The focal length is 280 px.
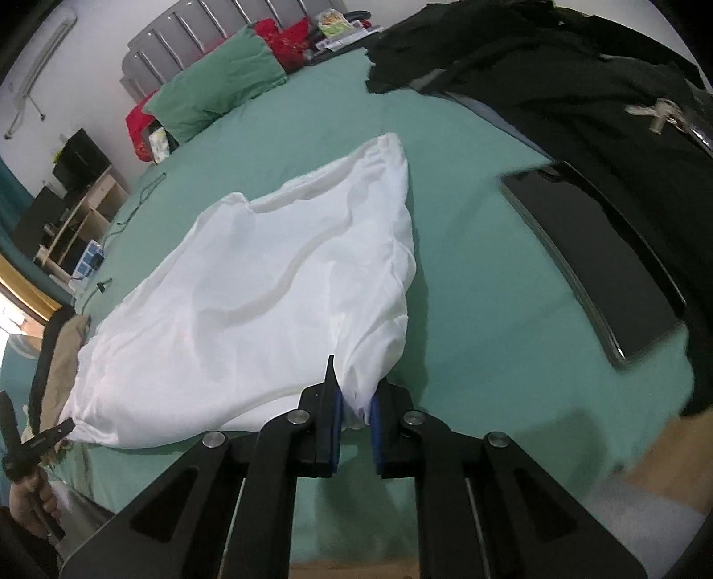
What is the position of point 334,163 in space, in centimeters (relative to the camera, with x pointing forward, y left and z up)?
(24.0, 2.0, 12.6)

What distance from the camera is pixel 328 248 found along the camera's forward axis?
0.180 metres

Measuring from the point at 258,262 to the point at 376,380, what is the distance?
0.145 metres

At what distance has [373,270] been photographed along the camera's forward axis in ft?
0.474

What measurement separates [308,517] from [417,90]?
47.6 cm

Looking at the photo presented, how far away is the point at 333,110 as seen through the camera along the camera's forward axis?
0.378m

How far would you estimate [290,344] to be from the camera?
145 millimetres

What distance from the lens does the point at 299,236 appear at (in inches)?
7.94

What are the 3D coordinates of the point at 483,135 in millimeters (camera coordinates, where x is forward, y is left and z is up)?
(213, -126, 156)

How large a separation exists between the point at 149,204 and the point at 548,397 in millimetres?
905

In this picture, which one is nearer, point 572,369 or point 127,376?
point 572,369

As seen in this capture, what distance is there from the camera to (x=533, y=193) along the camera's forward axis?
0.502ft

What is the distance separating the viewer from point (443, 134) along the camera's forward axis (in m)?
0.234

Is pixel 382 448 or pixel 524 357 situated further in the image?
pixel 524 357

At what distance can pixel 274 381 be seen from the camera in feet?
0.432

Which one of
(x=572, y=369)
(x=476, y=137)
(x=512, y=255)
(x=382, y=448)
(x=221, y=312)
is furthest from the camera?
(x=476, y=137)

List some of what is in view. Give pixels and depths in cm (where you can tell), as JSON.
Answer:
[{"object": "green pillow", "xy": [214, 95], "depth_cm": 80.8}, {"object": "black tablet", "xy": [597, 254]}]

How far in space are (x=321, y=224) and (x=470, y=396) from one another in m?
0.154
